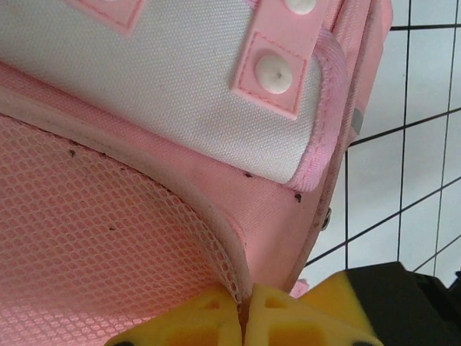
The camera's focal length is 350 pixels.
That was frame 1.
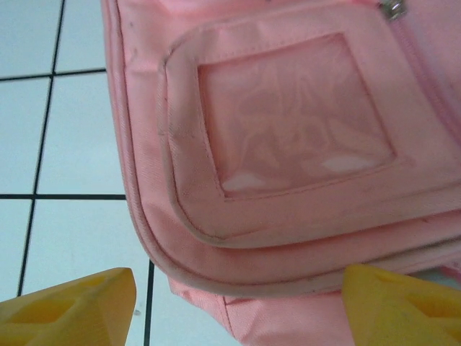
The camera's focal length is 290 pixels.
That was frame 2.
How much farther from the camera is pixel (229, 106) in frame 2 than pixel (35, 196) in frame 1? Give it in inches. 2.0 in.
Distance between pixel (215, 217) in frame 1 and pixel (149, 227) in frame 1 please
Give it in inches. About 0.7 in.
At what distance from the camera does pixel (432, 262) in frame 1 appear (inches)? About 19.0 in.
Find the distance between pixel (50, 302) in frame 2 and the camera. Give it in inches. About 2.8 in.
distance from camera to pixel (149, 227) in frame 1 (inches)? About 3.6 in.
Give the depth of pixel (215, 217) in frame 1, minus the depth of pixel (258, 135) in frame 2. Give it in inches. -1.6 in.
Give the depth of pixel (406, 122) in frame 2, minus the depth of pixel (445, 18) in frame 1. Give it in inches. -10.3 in.
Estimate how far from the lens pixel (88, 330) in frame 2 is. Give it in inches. About 2.6 in.
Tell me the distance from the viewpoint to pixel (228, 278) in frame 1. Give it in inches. About 3.4 in.
